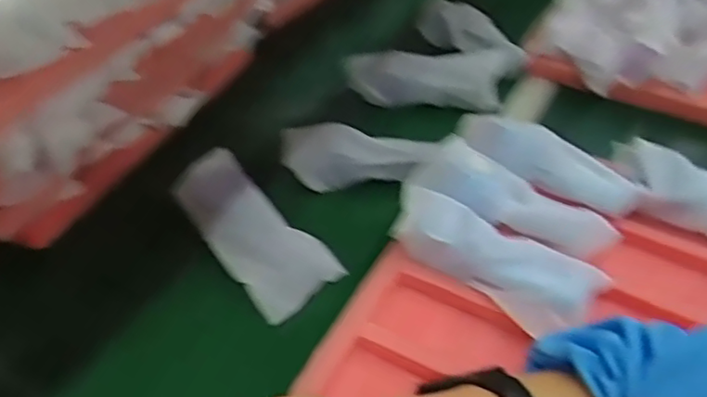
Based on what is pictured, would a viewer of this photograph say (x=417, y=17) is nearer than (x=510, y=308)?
No

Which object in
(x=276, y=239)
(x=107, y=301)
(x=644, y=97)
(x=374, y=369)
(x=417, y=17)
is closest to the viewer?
(x=374, y=369)

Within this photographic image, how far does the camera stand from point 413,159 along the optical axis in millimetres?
678

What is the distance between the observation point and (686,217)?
0.625 meters

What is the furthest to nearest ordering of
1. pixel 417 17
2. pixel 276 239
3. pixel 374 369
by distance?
pixel 417 17
pixel 276 239
pixel 374 369

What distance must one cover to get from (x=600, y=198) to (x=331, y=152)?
11.31 inches

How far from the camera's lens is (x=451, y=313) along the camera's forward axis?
561 millimetres

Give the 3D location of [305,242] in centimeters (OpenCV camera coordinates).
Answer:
(-4.7, 4.3, 60.9)

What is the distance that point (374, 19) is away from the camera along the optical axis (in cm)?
101.5

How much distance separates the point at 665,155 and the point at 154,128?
0.570 meters

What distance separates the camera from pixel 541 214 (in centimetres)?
60.7

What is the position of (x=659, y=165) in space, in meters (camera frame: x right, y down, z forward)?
(0.318, -0.034, 0.644)

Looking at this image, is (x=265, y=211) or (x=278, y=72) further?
(x=278, y=72)

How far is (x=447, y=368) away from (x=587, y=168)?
0.909 ft

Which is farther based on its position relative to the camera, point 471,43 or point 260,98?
point 260,98

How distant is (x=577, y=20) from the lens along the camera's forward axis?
82.8cm

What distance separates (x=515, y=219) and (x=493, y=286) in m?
0.084

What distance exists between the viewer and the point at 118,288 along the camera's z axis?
67.6 cm

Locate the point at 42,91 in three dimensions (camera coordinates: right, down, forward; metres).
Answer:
(-0.269, -0.093, 0.536)

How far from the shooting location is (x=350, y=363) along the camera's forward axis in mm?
513

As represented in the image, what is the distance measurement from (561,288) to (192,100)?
1.615 feet

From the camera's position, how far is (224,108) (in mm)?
846

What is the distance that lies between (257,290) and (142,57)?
279 millimetres
